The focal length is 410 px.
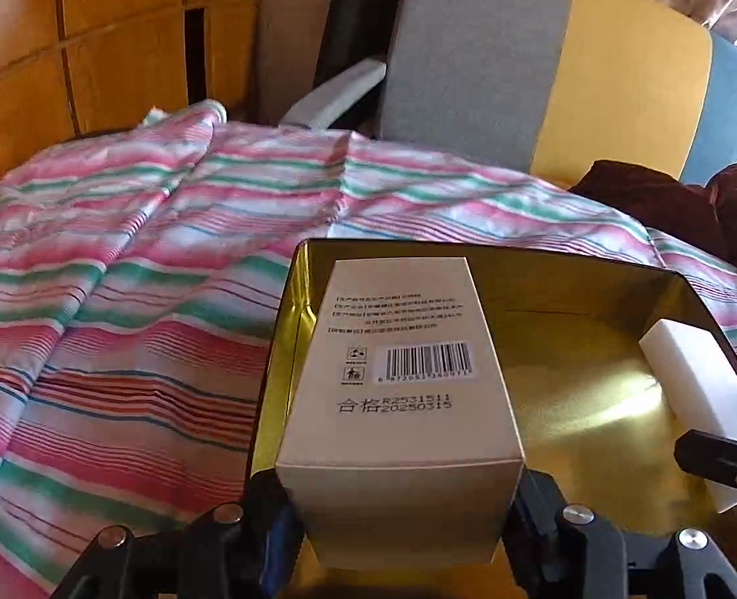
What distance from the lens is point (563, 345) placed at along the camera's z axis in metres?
0.246

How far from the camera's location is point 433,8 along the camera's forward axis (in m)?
0.744

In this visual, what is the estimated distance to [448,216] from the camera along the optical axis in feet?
1.077

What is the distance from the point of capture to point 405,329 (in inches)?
4.44

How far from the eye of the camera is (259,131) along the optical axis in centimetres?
45.9

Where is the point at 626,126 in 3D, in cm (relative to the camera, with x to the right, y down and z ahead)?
(58.1, -41.3, 74.0)

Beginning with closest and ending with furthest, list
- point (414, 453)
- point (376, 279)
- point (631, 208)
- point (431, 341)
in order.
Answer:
1. point (414, 453)
2. point (431, 341)
3. point (376, 279)
4. point (631, 208)

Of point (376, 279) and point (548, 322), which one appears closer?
point (376, 279)

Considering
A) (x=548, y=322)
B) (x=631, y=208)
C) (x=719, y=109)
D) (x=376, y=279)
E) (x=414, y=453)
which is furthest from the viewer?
(x=719, y=109)

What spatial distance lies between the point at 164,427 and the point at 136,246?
0.574 feet

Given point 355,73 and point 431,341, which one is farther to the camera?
point 355,73

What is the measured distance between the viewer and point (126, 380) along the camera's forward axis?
202mm

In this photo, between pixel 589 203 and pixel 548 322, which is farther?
pixel 589 203

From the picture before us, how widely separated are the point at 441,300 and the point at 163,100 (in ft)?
3.257

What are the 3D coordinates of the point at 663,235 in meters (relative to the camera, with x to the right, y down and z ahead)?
(0.348, -0.083, 0.389)

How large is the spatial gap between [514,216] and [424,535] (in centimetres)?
31.7

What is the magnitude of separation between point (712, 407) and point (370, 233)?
0.250m

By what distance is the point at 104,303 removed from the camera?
0.251m

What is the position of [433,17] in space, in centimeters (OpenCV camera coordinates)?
(13.2, -64.3, 75.4)

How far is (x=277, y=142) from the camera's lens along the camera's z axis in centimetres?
43.5

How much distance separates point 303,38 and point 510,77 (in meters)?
0.690

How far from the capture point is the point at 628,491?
172mm

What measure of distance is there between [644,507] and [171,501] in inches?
9.77
